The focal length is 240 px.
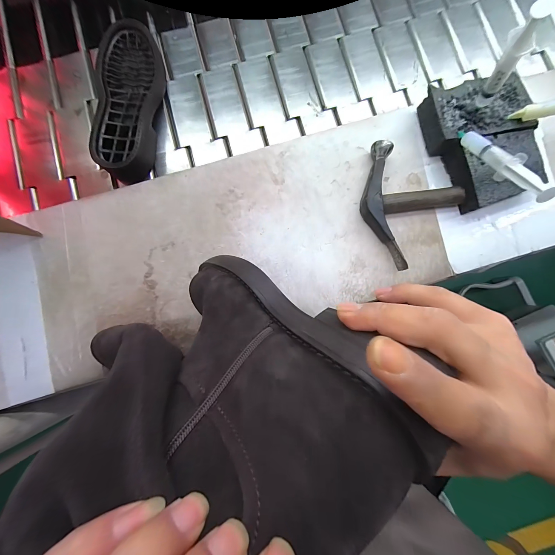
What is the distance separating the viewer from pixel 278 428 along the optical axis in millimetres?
115

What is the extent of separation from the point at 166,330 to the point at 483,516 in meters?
1.567

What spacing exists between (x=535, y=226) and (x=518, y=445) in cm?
36.8

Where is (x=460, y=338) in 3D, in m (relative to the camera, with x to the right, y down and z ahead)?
(0.089, 0.029, 0.116)

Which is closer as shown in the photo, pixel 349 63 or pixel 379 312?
pixel 379 312

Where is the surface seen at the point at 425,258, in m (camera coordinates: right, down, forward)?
(0.202, -0.026, 0.325)

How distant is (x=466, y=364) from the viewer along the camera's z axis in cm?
11.8

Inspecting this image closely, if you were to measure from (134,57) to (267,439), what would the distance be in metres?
0.589

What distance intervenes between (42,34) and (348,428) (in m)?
0.737

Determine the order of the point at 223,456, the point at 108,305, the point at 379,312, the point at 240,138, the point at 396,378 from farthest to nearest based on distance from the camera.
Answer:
the point at 240,138 > the point at 108,305 > the point at 379,312 > the point at 223,456 > the point at 396,378

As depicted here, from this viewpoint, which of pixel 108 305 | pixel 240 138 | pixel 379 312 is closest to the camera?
pixel 379 312

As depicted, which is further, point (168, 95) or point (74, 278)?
point (168, 95)

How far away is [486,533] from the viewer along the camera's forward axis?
98.1 cm

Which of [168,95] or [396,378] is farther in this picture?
[168,95]

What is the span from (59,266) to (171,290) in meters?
0.153

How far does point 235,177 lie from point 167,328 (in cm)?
22.4

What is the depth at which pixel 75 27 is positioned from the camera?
0.418m

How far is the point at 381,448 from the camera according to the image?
104 mm

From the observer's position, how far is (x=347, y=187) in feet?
1.103

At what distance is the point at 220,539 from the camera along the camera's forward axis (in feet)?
0.285

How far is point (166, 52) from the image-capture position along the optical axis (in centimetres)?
41.7

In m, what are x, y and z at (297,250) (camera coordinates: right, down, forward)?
(0.028, -0.037, 0.328)

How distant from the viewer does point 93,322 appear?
0.310 metres
